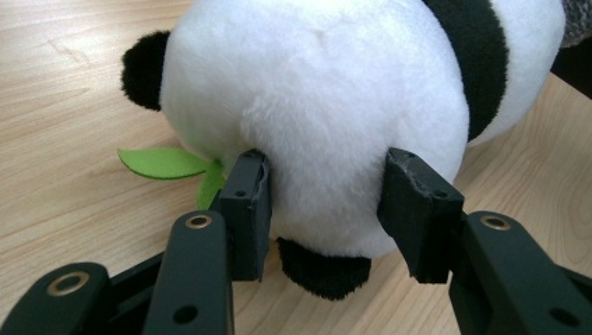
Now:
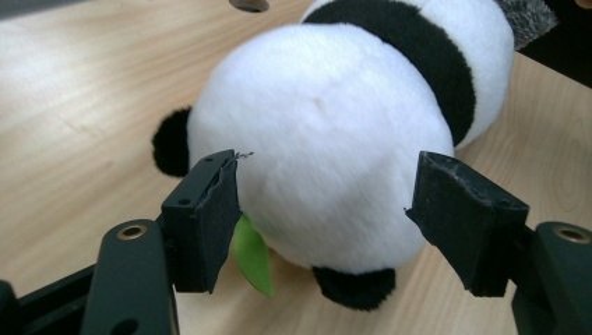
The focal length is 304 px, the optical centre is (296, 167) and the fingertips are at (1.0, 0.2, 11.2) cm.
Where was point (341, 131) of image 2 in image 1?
[341, 76]
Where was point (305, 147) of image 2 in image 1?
[292, 84]
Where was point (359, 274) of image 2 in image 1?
[329, 256]
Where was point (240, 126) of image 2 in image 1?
[221, 48]
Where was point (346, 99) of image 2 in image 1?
[356, 41]
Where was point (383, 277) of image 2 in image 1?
[355, 265]
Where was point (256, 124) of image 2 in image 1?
[239, 47]
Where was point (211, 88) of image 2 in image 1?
[198, 2]
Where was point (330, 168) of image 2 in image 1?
[319, 117]
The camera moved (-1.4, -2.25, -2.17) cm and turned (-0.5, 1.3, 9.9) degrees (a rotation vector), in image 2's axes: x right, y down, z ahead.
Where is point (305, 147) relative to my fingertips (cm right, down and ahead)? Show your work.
Match in image 1: (292, 84)
Lens distortion: small
Without the rotation = (292, 84) rotated by (0.5, -1.3, -9.9) degrees = (271, 84)
Parallax in y = 84 − 147 = -63 px
Pixels from centre = 84 − 167 = -83 px
Depth = (focal length × move down − pixels from centre × move ahead) ÷ parallax = (304 × (-2.25) − (-83) × (-2.17)) ÷ (-63) = (-684 − 180.11) ÷ (-63) = -864.11 ÷ (-63) = 13.7 cm
Right of the camera = (x − centre x) × depth ÷ focal length = (305 − 296) × 13.7 ÷ 304 = 0.4 cm
Down from the camera = (y − centre y) × depth ÷ focal length = (147 − 167) × 13.7 ÷ 304 = -0.9 cm
From the fingertips = (right, down, depth) − fingertips = (0.4, -0.9, 13.7) − (1.0, 0.2, 11.2) = (-0.6, -1.1, 2.5) cm
Would closing now pinch that exact spot? no
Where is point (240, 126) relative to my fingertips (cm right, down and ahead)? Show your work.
Match in image 1: (221, 48)
Lens distortion: small
Without the rotation = (221, 48) rotated by (0.5, -1.3, -9.9) degrees = (194, 60)
Parallax in y = 60 − 126 = -66 px
Pixels from centre = 60 − 167 = -107 px
Depth = (focal length × move down − pixels from centre × move ahead) ÷ parallax = (304 × (-2.25) − (-107) × (-2.17)) ÷ (-66) = (-684 − 232.19) ÷ (-66) = -916.19 ÷ (-66) = 13.9 cm
Right of the camera = (x − centre x) × depth ÷ focal length = (240 − 296) × 13.9 ÷ 304 = -2.6 cm
Down from the camera = (y − centre y) × depth ÷ focal length = (126 − 167) × 13.9 ÷ 304 = -1.9 cm
From the fingertips = (right, down, depth) − fingertips = (-2.6, -1.9, 13.9) − (1.0, 0.2, 11.2) = (-3.6, -2.1, 2.7) cm
Would closing now pinch that exact spot? no
